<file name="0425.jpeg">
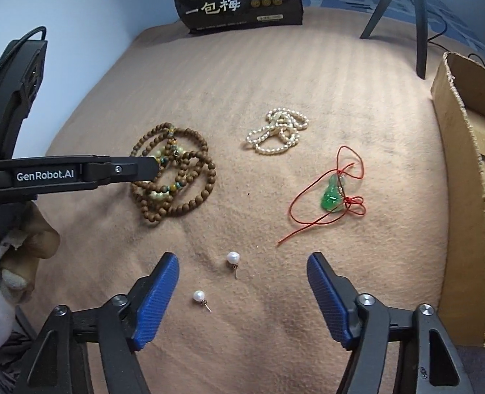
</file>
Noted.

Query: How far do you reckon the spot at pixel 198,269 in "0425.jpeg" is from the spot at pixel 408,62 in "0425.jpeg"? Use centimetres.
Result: 36 centimeters
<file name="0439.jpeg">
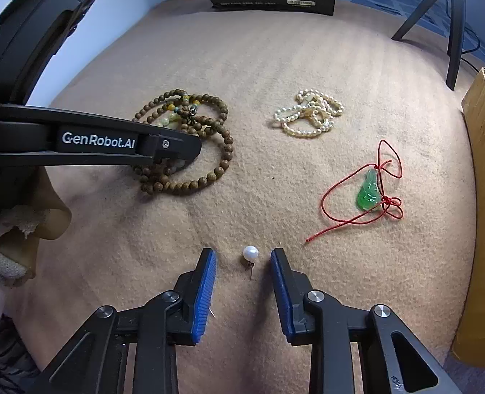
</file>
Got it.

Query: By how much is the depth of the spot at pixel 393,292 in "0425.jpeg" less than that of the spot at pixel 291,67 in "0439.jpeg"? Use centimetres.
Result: 8 centimeters
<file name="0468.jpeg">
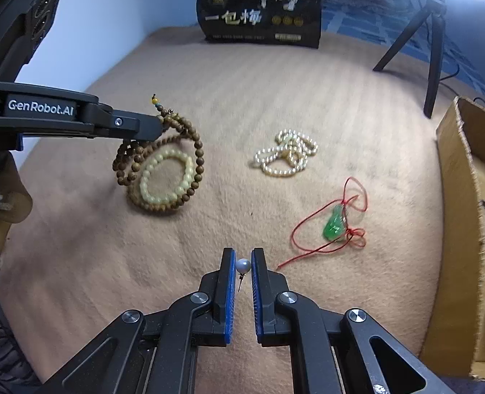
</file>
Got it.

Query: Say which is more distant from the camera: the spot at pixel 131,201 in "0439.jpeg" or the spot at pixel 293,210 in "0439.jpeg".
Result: The spot at pixel 131,201 in "0439.jpeg"
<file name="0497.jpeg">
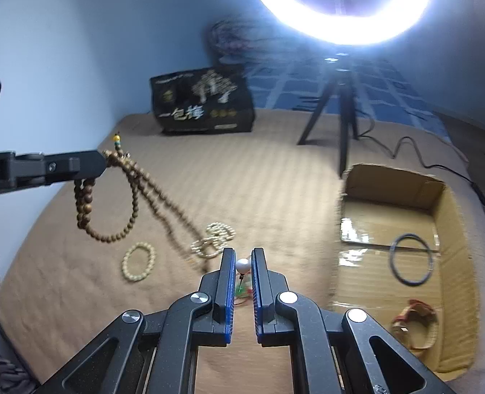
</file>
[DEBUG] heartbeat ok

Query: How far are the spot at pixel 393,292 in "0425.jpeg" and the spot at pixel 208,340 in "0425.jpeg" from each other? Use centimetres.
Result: 13 centimeters
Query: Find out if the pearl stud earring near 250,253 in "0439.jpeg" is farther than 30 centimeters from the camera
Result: No
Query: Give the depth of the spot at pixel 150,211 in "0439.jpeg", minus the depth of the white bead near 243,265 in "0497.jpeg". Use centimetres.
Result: 4 centimeters
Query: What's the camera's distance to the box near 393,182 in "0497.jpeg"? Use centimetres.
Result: 26 centimeters
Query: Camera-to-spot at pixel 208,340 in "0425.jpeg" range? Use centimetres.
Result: 13 centimeters
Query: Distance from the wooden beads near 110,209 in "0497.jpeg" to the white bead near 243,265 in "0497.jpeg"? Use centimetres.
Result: 36 centimeters
